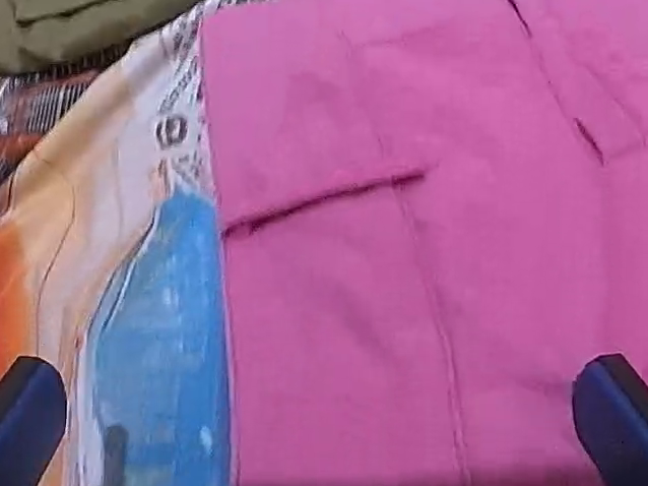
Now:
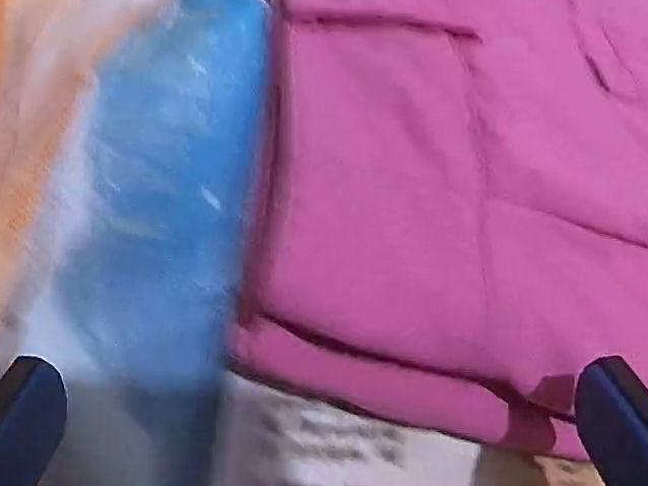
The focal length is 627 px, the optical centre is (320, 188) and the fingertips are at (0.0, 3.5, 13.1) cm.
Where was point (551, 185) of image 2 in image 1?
[537, 345]
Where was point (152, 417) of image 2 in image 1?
out of view
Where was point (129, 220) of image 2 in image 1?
[141, 476]
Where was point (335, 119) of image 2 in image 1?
[276, 346]
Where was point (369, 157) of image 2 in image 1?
[316, 381]
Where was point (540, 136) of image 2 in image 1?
[517, 276]
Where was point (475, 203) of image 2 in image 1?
[446, 403]
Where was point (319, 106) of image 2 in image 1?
[258, 335]
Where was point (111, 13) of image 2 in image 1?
[105, 252]
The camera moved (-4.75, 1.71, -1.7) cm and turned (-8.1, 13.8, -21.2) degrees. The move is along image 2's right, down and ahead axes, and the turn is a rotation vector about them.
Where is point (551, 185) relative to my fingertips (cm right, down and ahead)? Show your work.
Match in image 1: (537, 345)
Lens distortion: significant, but it mostly cancels in the depth
With the camera's turn undone = (537, 345) rotated by (8.1, -13.8, 21.2) degrees = (327, 286)
Disparity in x = 327 - 551 = -224 px
Pixels from centre = 327 - 320 = 7 px
Depth = (focal length * move right - pixels from centre * move ahead) / disparity = (627 * (-4.75) - 7 * (-1.7)) / (-224) = (-2978.25 - (-11.9)) / (-224) = -2966.35 / (-224) = 13.2 cm
Right of the camera ≈ 5.1 cm
Down from the camera ≈ -0.1 cm
From the fingertips = (right, down, depth) - fingertips = (5.1, -0.1, 13.2) - (0.0, 3.5, 13.1) = (5.1, -3.6, 0.1) cm
Is that point where the fingertips would close? no
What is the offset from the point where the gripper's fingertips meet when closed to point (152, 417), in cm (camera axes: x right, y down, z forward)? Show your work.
Match in image 1: out of view, so can't triangulate
Depth by eye ≈ 11.7 cm
Right of the camera ≈ -3.4 cm
Down from the camera ≈ 4.6 cm
From the fingertips = (right, down, depth) - fingertips = (-3.4, 4.6, 11.7) - (0.0, 3.5, 13.1) = (-3.4, 1.1, -1.4) cm
Is that point where the fingertips would close? maybe
